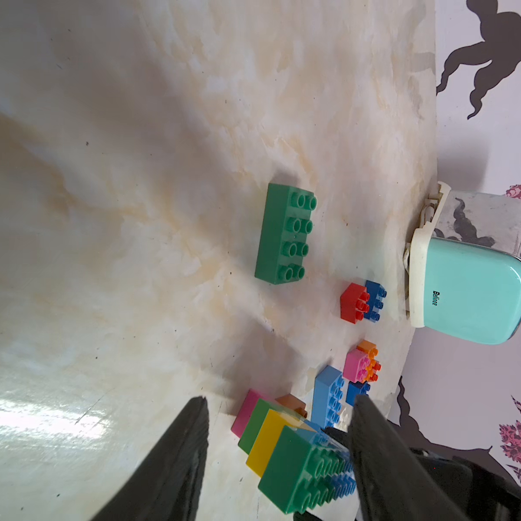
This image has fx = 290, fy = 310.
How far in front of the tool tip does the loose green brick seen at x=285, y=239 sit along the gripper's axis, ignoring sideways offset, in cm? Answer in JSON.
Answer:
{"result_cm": 11.6}
